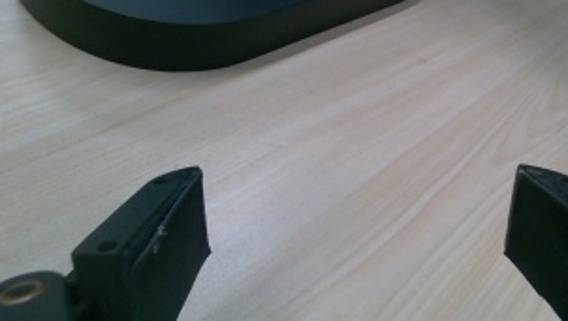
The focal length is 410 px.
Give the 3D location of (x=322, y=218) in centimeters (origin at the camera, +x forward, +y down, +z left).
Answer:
(17.6, 2.5, -1.7)

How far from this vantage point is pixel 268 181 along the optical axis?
0.18 meters

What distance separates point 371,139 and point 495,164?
7.6 cm

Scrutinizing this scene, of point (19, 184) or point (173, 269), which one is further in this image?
point (19, 184)

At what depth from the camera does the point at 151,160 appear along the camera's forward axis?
6.82 inches

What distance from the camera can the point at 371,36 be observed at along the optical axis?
0.26 metres

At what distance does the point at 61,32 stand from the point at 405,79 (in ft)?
0.60

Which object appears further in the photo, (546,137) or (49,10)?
(546,137)

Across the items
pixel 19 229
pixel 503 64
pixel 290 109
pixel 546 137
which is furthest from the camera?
pixel 503 64

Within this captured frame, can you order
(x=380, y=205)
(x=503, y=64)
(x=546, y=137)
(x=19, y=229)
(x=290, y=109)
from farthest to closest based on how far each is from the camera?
(x=503, y=64) > (x=546, y=137) > (x=290, y=109) > (x=380, y=205) > (x=19, y=229)

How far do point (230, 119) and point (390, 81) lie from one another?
10.3cm

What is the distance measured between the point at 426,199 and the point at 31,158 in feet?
0.56

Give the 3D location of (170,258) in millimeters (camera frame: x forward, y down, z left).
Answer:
(80, 19, 22)

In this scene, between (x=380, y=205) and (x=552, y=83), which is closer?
(x=380, y=205)

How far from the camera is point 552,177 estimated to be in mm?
84

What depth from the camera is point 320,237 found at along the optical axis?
17.1 cm

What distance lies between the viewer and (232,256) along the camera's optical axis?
0.16m

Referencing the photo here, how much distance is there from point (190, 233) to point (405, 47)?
0.22 metres

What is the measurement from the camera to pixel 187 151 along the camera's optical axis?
0.18 meters

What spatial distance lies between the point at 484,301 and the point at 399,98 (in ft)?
0.39

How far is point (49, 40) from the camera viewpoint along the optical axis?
0.647 ft

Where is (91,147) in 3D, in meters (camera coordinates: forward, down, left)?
(0.170, -0.005, 0.077)

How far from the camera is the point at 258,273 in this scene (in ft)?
0.51
